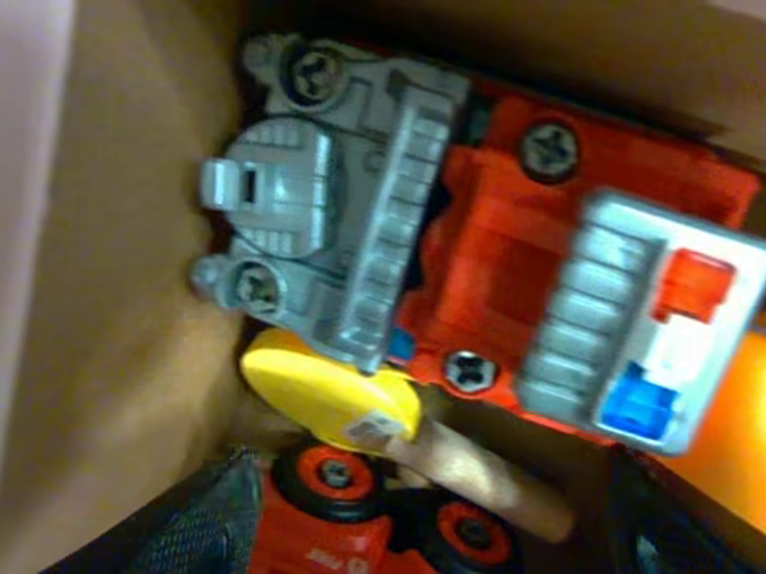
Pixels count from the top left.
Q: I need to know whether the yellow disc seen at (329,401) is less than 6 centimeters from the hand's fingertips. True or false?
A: True.
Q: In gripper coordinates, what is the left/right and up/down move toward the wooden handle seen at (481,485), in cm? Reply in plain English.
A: To line the gripper up with the wooden handle seen at (481,485) in its own frame, it should move 1.4 centimeters to the right and 4.2 centimeters down.
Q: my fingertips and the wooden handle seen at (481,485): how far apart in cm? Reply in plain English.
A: The distance from the fingertips to the wooden handle seen at (481,485) is 5.7 centimeters.
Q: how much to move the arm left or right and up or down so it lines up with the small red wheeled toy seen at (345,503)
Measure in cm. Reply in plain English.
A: To point right at the small red wheeled toy seen at (345,503), I need to shift 2.3 centimeters to the left and 4.1 centimeters down.
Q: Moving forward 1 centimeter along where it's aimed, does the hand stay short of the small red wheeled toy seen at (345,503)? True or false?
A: True.
